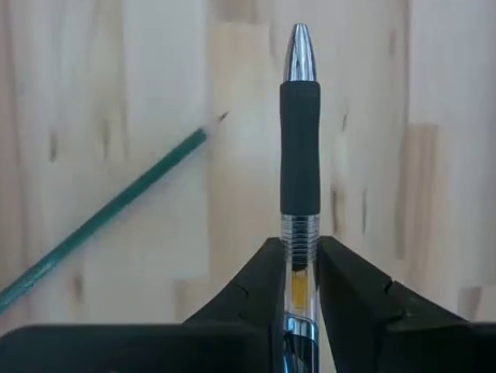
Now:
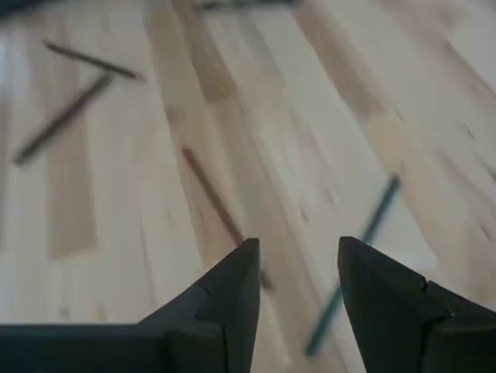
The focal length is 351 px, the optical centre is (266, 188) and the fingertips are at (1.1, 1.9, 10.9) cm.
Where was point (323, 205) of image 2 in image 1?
[90, 143]
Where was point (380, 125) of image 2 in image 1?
[239, 39]
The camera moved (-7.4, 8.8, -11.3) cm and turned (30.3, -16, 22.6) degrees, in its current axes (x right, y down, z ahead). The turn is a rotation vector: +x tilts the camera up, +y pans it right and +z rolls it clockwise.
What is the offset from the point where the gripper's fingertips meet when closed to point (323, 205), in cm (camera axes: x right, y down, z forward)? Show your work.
Same point in image 1: (90, 143)
Lens distortion: small
With the camera's turn undone = (90, 143) rotated by (-30.3, 16, -22.6) degrees = (220, 385)
Parallax in y = 385 - 205 = 180 px
Pixels from centre = 385 - 188 = 197 px
Depth = (focal length * move down - pixels from centre * move ahead) / parallax = (351 * 8.8 - 197 * (-11.3)) / 180 = (3088.8 - (-2226.1)) / 180 = 5314.9 / 180 = 29.5 cm
Right of the camera = (x - centre x) * depth / focal length = (323 - 266) * 29.5 / 351 = 4.8 cm
Down from the camera = (y - centre y) * depth / focal length = (205 - 188) * 29.5 / 351 = 1.4 cm
From the fingertips = (right, down, depth) - fingertips = (4.8, 1.4, 29.5) - (1.1, 1.9, 10.9) = (3.7, -0.5, 18.6) cm
Between the fingers? no
